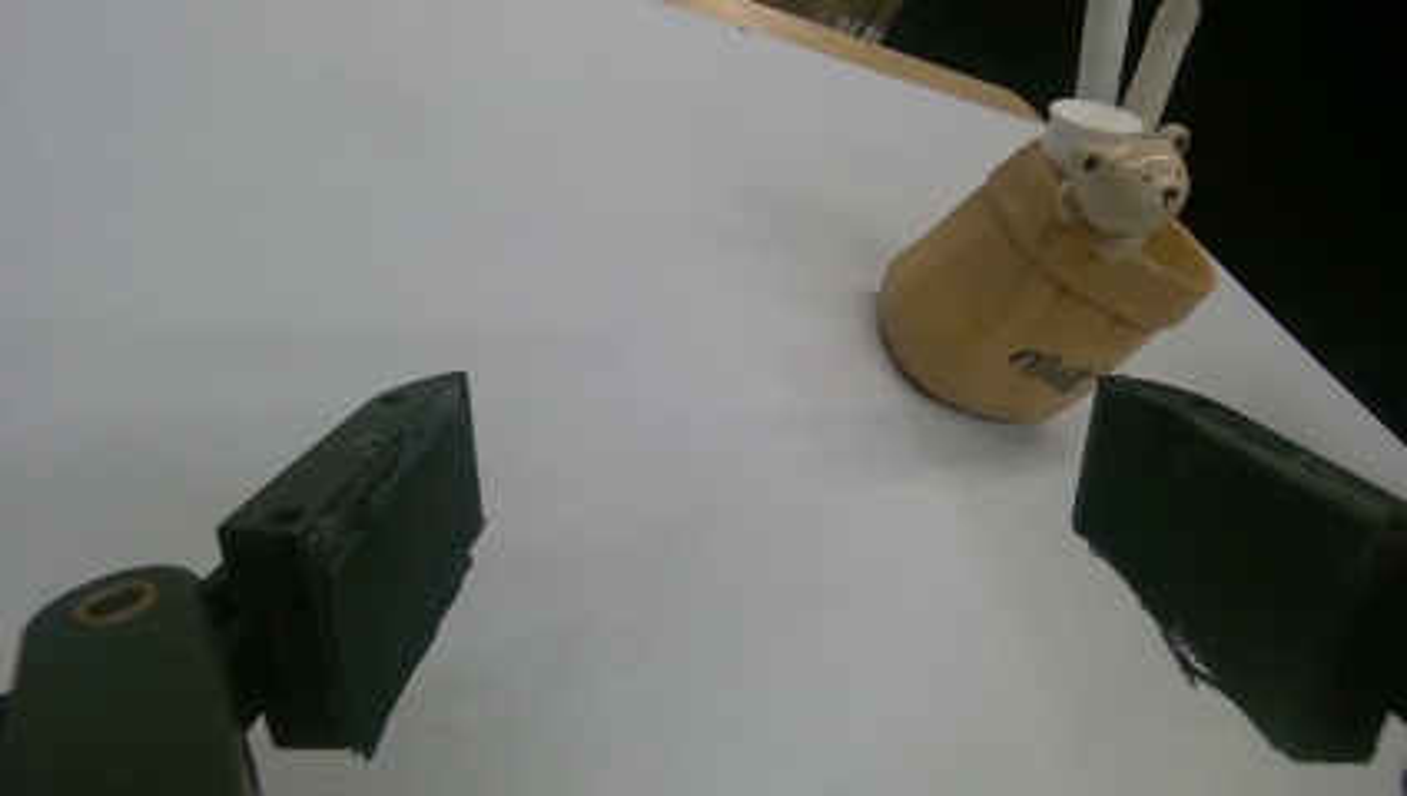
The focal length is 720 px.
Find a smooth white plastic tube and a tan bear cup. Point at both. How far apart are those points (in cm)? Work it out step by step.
Smooth white plastic tube: pixel (1096, 54), depth ~ 22.9 cm
Tan bear cup: pixel (1056, 270), depth ~ 21.3 cm
Offset across the image ~ 7.5 cm
Depth offset = 22.9 - 21.3 = 1.6 cm
Distance = sqrt(offset across the image**2 + depth offset**2) = sqrt(7.5**2 + 1.6**2) = 7.7 cm
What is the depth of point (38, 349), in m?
0.131
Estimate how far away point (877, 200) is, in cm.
34.0
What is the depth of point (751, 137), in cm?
32.1
